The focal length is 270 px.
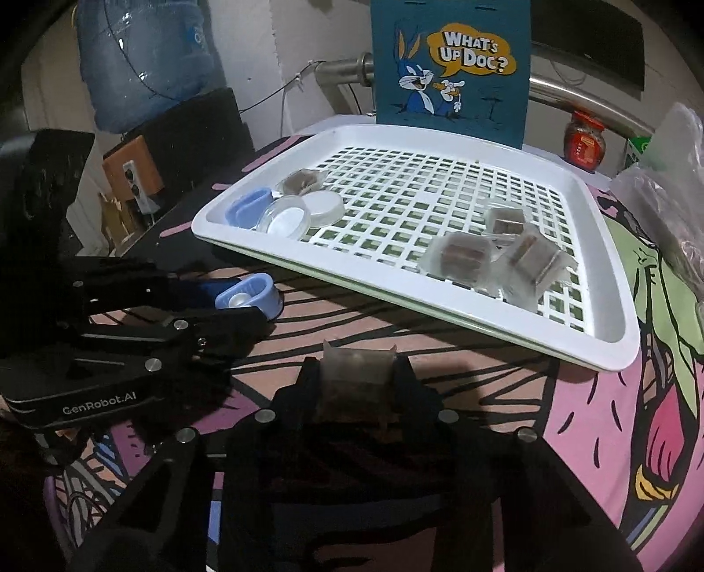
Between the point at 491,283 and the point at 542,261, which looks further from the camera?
the point at 491,283

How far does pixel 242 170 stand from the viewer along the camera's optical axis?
1.086 feet

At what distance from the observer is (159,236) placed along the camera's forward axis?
0.808ft

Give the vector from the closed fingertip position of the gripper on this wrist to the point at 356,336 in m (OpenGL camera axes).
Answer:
(0.000, 0.014, -0.017)

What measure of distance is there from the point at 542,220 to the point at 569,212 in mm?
53

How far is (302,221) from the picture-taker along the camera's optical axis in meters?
0.18

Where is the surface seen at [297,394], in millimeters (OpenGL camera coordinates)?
(-20, -36, -92)

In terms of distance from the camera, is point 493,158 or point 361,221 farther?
point 493,158

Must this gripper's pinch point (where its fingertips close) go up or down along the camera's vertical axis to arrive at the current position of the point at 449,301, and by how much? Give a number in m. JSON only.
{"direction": "up", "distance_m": 0.034}

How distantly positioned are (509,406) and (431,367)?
46 millimetres

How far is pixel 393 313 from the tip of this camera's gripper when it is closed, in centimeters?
4.1

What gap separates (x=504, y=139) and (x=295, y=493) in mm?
484

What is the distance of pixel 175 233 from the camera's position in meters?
0.24

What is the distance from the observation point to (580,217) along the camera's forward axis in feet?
0.57

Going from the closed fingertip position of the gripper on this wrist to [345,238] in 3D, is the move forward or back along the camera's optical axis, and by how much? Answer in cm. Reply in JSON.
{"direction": "forward", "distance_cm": 5.3}

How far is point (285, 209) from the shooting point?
19.3cm

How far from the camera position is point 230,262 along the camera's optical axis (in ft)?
0.65

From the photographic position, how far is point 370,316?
0.505ft

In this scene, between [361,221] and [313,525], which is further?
[361,221]

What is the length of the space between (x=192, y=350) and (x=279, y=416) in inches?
2.19

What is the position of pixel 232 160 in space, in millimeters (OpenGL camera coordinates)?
(-247, 273, -458)

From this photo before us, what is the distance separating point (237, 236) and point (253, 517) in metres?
0.15

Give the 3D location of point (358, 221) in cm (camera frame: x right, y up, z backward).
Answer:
(0.3, 5.5, -19.5)

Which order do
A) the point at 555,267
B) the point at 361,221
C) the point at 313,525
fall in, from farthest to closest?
the point at 361,221
the point at 555,267
the point at 313,525

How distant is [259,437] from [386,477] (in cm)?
6.3

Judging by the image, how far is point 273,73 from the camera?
369 millimetres

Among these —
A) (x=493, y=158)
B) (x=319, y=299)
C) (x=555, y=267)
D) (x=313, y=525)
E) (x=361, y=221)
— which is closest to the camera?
(x=313, y=525)
